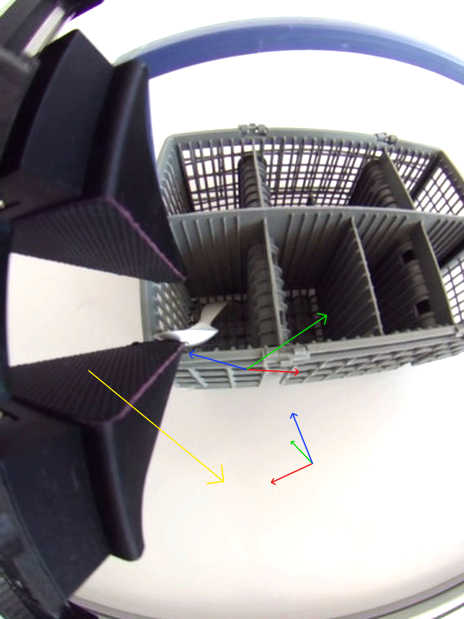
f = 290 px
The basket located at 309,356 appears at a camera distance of 12.0 centimeters.
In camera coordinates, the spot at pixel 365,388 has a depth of 22.2 centimeters.
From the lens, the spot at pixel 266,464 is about 20.6 centimeters away.
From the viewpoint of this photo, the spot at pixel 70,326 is 25.2 centimeters away.
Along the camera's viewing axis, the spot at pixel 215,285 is 21.9 centimeters out.
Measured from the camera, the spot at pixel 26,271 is 27.7 centimeters away.
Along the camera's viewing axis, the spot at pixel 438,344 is 13.5 centimeters out.
